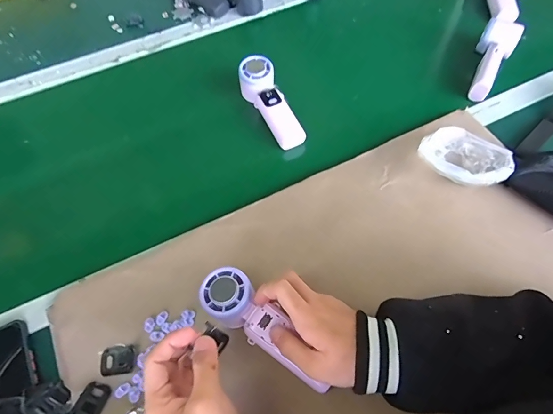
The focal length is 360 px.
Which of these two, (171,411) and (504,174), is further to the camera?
(504,174)

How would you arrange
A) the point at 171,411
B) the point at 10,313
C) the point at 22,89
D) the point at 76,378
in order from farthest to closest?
the point at 22,89 > the point at 10,313 > the point at 76,378 > the point at 171,411

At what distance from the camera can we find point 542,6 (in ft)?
2.905

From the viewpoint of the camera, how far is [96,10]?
75.7 centimetres

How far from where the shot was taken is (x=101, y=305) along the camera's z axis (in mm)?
433

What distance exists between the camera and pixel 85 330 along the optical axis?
419mm

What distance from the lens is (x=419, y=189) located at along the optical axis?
498 mm

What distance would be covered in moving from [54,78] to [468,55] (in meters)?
0.752

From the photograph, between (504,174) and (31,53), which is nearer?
(504,174)

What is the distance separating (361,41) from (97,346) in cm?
69.5

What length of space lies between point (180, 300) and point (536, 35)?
112.4 cm

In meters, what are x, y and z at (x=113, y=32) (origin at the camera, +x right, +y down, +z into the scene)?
(-0.323, -0.347, 0.719)

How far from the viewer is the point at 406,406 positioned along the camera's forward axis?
32.7 cm

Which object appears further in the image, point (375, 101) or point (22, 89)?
point (375, 101)

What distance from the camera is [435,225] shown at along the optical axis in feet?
1.596

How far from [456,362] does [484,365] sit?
0.072ft

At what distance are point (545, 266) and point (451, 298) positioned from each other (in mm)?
168

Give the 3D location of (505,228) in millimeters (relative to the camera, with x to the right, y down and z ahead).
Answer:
(301, 29, 477)

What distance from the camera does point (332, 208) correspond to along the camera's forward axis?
506 mm

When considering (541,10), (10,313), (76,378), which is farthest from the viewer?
(541,10)

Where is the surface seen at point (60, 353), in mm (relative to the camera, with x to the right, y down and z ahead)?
(-247, 167, 415)

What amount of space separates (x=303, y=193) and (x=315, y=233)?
0.190ft

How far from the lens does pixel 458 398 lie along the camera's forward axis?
30.8 centimetres
